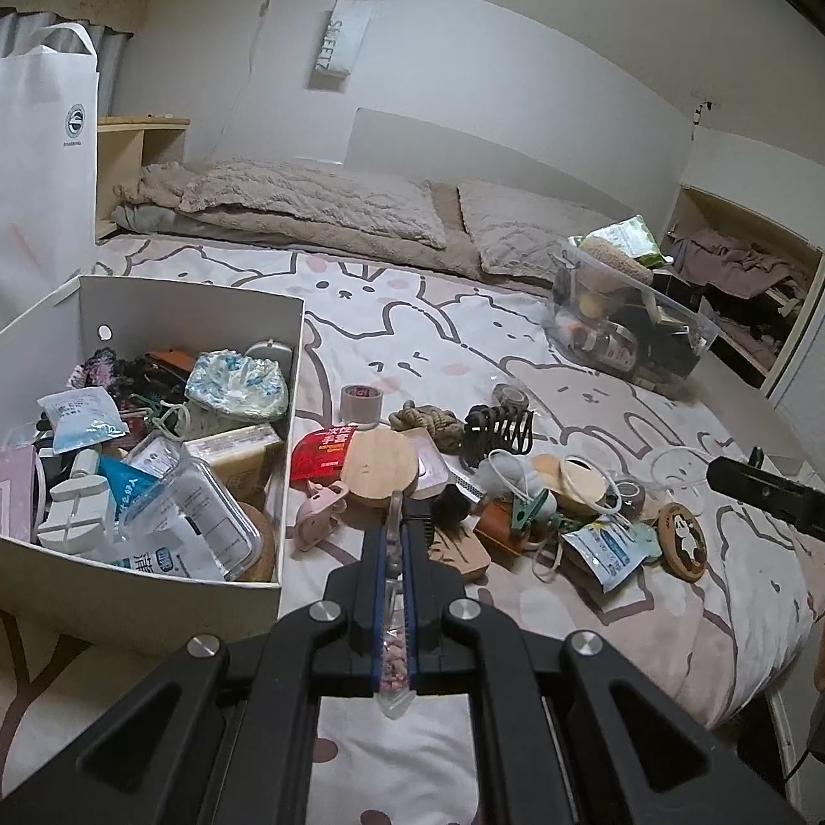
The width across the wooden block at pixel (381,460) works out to 6 centimeters.
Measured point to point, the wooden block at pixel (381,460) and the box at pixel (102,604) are 23 centimeters apart.
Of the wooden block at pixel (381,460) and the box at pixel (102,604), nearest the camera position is the box.
